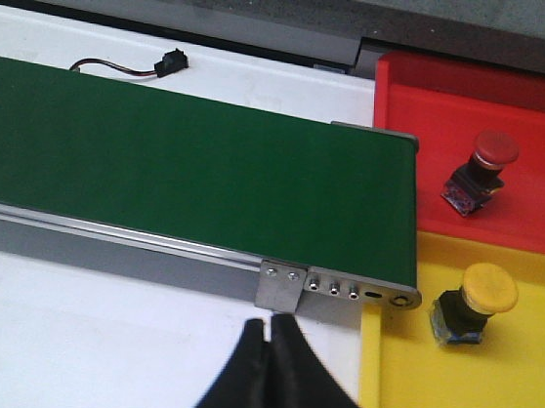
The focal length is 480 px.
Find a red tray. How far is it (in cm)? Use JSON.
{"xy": [439, 100], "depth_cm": 56.3}
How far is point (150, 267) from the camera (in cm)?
40.0
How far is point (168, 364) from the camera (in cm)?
35.5
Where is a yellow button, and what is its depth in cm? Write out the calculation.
Position in the image: (490, 292)
Opposite edges: (463, 292), (515, 283)
Span in the image = sqrt((515 - 463)**2 + (292 - 283)**2) = 53 px
Real span ~ 3.7 cm
Depth = focal length * real span / span in the image = 480 * 3.7 / 53 = 33.5 cm
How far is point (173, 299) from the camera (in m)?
0.386
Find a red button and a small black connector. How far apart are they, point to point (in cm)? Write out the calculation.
Red button: pixel (495, 146), depth ~ 41.0 cm
Small black connector: pixel (174, 61), depth ~ 54.2 cm
Offset in the image plane ~ 31.9 cm
Depth offset = 54.2 - 41.0 = 13.2 cm
Total distance = sqrt(offset in the image plane**2 + depth offset**2) = sqrt(31.9**2 + 13.2**2) = 34.5 cm
